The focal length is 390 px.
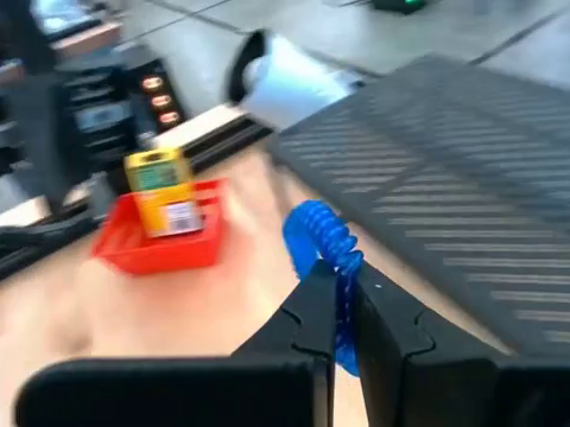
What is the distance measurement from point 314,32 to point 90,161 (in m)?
3.52

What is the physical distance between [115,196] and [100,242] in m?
0.12

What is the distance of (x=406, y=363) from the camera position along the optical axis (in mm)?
60

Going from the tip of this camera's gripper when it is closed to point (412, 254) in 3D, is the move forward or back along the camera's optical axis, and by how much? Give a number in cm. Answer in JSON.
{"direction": "forward", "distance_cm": 12.6}

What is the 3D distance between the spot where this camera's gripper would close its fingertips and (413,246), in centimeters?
14.6

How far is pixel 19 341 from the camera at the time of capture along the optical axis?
18.83 inches

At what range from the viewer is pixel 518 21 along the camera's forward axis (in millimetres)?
2566

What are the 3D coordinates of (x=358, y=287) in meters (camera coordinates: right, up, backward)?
(0.017, -0.017, -0.088)

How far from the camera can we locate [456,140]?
0.30 metres

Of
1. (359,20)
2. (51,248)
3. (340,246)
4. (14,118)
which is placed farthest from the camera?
(359,20)

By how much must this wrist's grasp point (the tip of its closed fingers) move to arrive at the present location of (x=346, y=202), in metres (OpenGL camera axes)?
(0.028, 0.026, -0.175)

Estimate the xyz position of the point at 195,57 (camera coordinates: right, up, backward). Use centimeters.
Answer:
(-76.1, 133.5, -333.7)

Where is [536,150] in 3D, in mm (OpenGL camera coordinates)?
(187, 47, -274)

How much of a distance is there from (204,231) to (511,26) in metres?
2.93

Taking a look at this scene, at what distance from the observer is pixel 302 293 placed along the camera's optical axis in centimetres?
8.1

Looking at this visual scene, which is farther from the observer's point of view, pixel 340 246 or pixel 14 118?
pixel 14 118

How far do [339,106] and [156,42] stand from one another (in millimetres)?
4104

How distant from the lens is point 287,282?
17.27 inches

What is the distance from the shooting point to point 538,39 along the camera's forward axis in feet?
7.55

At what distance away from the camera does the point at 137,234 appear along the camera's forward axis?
542 millimetres

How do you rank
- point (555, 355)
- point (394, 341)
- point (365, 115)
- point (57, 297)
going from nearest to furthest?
1. point (394, 341)
2. point (555, 355)
3. point (365, 115)
4. point (57, 297)

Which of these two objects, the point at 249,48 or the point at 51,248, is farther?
the point at 51,248

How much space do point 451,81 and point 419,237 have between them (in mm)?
212

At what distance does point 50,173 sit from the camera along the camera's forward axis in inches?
6.83

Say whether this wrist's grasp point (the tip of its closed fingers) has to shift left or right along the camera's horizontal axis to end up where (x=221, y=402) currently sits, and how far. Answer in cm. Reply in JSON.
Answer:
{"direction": "left", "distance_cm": 2.3}

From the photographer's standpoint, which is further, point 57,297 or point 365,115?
point 57,297

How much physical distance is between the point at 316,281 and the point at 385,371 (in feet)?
0.08
